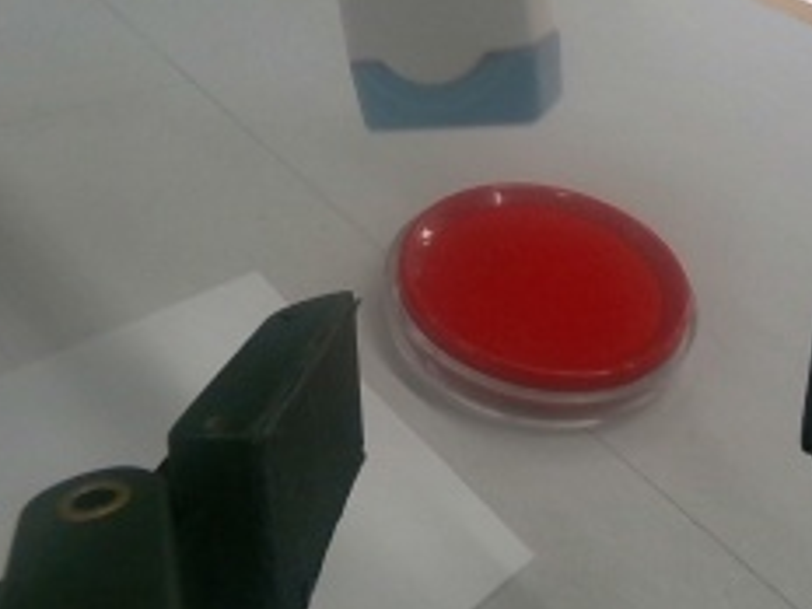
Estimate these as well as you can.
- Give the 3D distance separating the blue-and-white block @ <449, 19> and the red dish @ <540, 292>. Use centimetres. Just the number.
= 12
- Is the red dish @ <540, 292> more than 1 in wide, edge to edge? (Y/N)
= Y
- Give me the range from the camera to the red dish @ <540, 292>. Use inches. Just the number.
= 8
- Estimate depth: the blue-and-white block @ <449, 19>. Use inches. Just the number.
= 3
